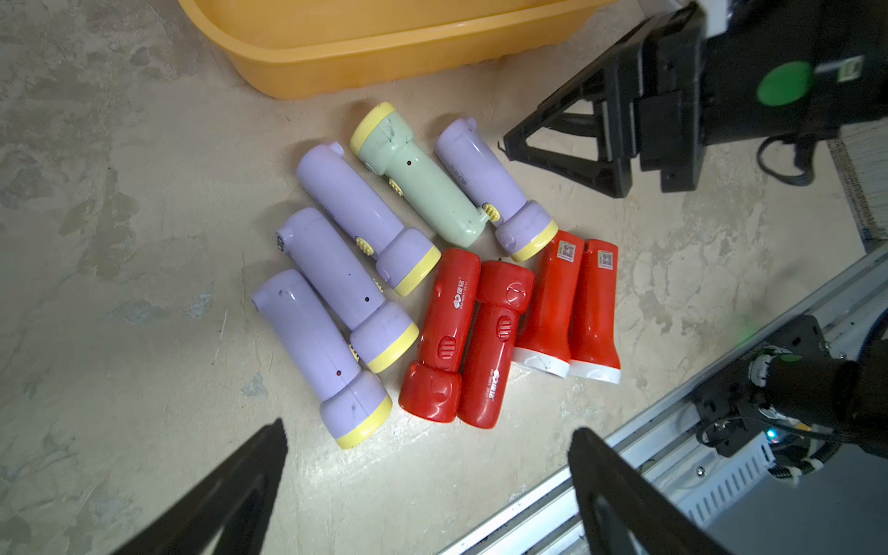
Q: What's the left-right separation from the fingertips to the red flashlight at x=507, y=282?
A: right 59 mm
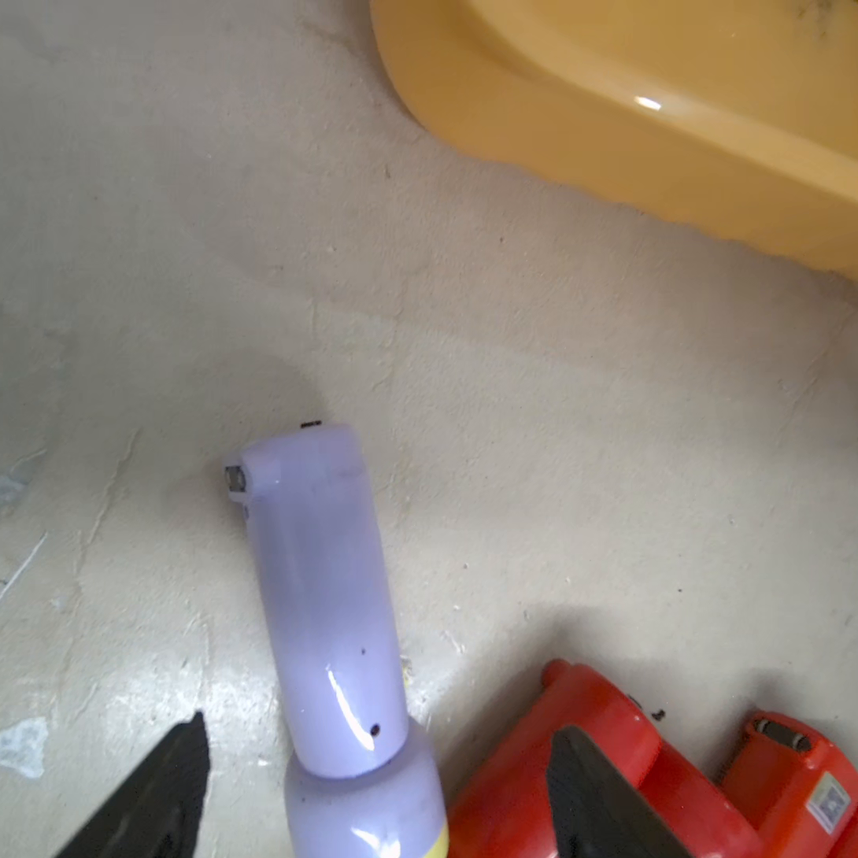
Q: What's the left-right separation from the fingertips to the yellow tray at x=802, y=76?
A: right 157 mm
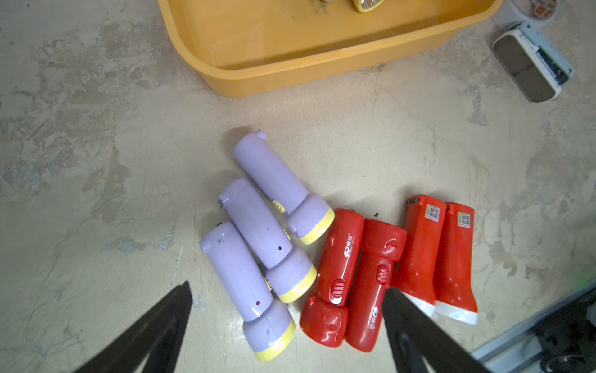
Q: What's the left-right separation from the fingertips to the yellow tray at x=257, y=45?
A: left 38 mm
